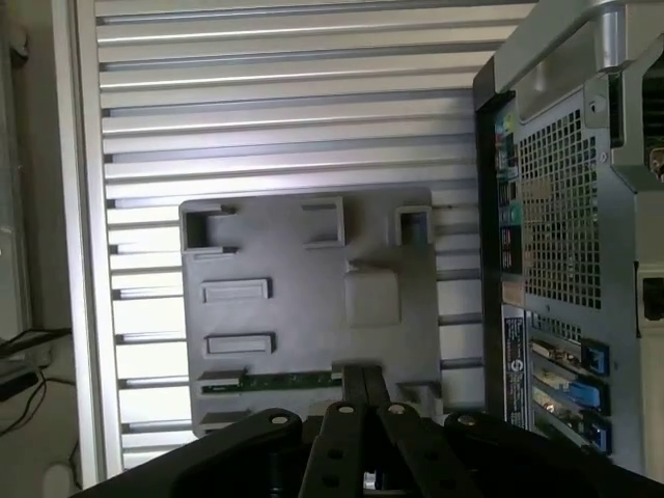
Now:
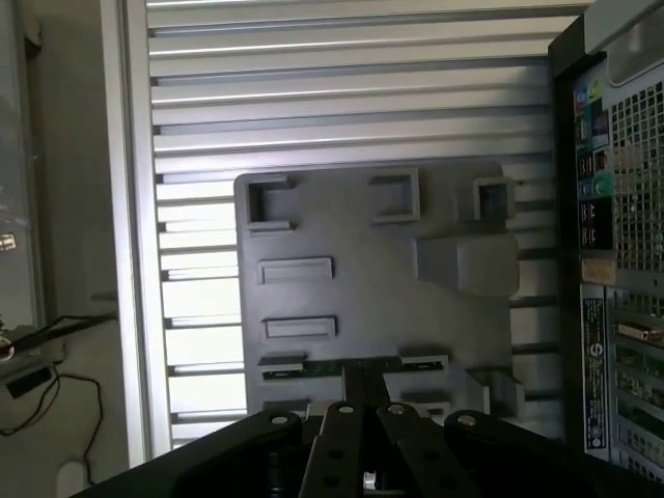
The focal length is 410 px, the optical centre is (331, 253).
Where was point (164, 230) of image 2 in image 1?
[115, 252]
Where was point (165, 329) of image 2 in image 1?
[116, 344]
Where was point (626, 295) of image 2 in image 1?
[537, 316]
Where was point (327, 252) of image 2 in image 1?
[265, 274]
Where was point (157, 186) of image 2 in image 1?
[108, 211]
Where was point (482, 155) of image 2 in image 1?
[413, 181]
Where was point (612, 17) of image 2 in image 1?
[511, 62]
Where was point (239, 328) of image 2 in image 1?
[184, 344]
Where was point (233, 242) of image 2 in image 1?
[179, 263]
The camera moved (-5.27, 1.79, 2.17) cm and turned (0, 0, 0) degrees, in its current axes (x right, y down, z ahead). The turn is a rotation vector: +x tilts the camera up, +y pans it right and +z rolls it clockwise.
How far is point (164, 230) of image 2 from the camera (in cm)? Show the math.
In image 1: (115, 252)
Lens distortion: small
With the camera's turn undone = (115, 252) rotated by (0, 0, 0) degrees = (115, 252)
Parallax in x = 115 − 164 = -49 px
Pixels from centre = 115 − 331 = -216 px
Depth = (focal length × move right − pixels from centre × move ahead) / parallax = (410 × (-5.27) − (-216) × 2.17) / (-49) = (-2160.7 − (-468.72)) / (-49) = -1691.98 / (-49) = 34.5 cm
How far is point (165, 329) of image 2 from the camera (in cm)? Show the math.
In image 1: (116, 344)
Lens distortion: small
With the camera's turn undone = (116, 344) rotated by (0, 0, 0) degrees = (116, 344)
Parallax in x = 116 − 165 = -49 px
Pixels from centre = 116 − 331 = -215 px
Depth = (focal length × move right − pixels from centre × move ahead) / parallax = (410 × (-5.27) − (-215) × 2.17) / (-49) = (-2160.7 − (-466.55)) / (-49) = -1694.15 / (-49) = 34.6 cm
